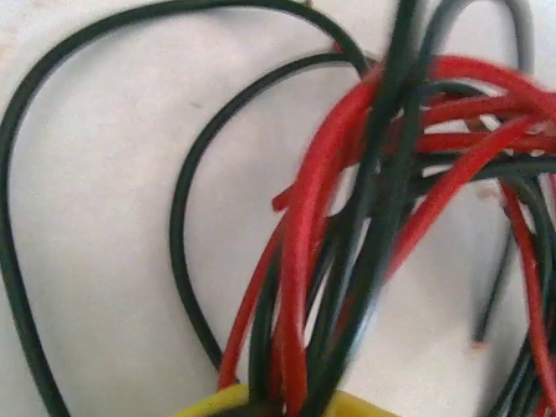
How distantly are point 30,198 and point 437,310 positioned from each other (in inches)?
4.12

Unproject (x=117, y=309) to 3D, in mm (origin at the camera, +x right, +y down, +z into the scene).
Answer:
(-33, 21, 99)

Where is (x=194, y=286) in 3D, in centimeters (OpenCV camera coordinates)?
(-1.8, 1.7, 10.7)

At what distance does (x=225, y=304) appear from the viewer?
109mm

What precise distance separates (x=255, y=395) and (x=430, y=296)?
69 mm

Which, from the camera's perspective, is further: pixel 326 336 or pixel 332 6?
pixel 332 6

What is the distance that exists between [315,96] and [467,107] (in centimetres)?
4.8

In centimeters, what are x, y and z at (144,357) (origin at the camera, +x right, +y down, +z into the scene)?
(-2.8, 3.1, 10.0)

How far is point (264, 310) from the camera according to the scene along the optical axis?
0.087m

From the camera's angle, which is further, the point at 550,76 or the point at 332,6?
the point at 550,76

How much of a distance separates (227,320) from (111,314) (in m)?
0.025

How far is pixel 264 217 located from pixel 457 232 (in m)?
0.061

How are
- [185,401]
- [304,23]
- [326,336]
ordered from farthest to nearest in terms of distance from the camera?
[304,23] > [185,401] > [326,336]

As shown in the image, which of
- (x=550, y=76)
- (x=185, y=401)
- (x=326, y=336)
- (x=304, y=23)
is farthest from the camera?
(x=550, y=76)

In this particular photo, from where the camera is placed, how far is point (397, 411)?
12.3cm

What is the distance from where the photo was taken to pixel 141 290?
0.102m

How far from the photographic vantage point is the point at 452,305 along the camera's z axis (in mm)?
136

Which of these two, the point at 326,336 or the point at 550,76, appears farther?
the point at 550,76

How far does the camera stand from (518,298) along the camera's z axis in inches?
5.81

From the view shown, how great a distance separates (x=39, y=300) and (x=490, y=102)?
92 millimetres

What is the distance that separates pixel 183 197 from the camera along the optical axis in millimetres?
108

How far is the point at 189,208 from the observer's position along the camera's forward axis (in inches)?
4.32

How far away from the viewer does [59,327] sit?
0.094 m
